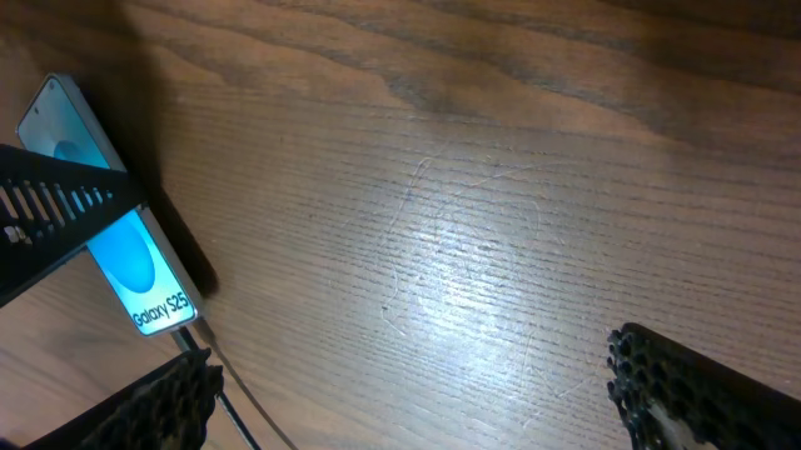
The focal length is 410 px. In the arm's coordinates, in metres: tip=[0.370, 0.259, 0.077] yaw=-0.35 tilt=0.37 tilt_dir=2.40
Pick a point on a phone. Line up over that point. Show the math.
Phone: at (139, 270)
Spot straight below the gripper: (465, 253)
Error right in the picture ~ -0.180 m
Error up in the picture ~ -0.029 m
Picture right, in the arm's axes = (cos(yaw), sin(yaw)) = (cos(-0.35), sin(-0.35)) = (0.939, -0.343)
Picture up, in the arm's axes = (-sin(yaw), cos(yaw)) = (0.343, 0.939)
Move = error right * picture right + error up * picture up = -0.180 * (0.939, -0.343) + (-0.029) * (0.343, 0.939) = (-0.179, 0.035) m
New position = tip + move = (0.370, 0.259) + (-0.179, 0.035) = (0.191, 0.294) m
Distance to move = sqrt((-0.179)**2 + 0.035**2) = 0.182 m
Lined up before the move (within 0.02 m)? 0.182 >= 0.02, so no
